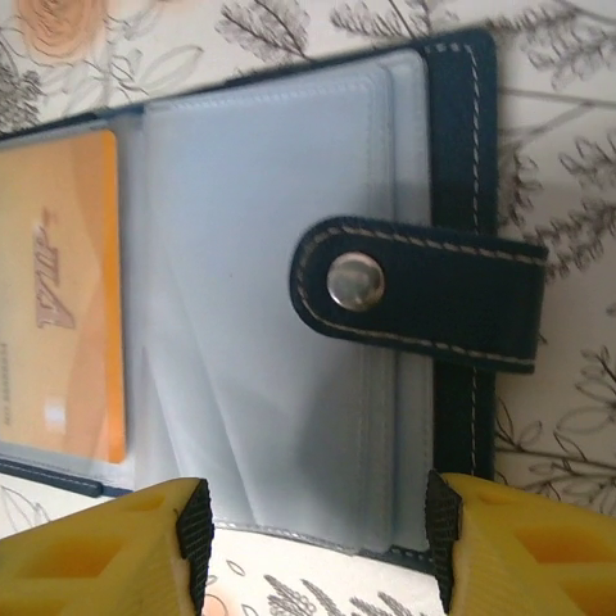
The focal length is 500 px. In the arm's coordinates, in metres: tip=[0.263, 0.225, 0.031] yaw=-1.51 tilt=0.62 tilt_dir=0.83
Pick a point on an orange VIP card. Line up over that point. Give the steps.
Orange VIP card: pixel (48, 191)
Going straight down, the gripper lands at: (347, 475)
Gap right in the picture ≈ -0.089 m
Gap up in the picture ≈ 0.070 m
Picture right, in the arm's axes = (cos(yaw), sin(yaw)) = (cos(-1.51), sin(-1.51)) = (0.061, -0.998)
Picture up, in the arm's axes = (-sin(yaw), cos(yaw)) = (0.998, 0.061)
Move = gap right · picture right + gap up · picture up = -0.089 · (0.061, -0.998) + 0.070 · (0.998, 0.061) = (0.064, 0.093) m
New position = tip + move = (0.263, 0.225) + (0.064, 0.093) = (0.327, 0.318) m
Distance to move = √(0.064² + 0.093²) = 0.113 m
Lined up already (within 0.02 m)? 0.113 ≥ 0.02, so no
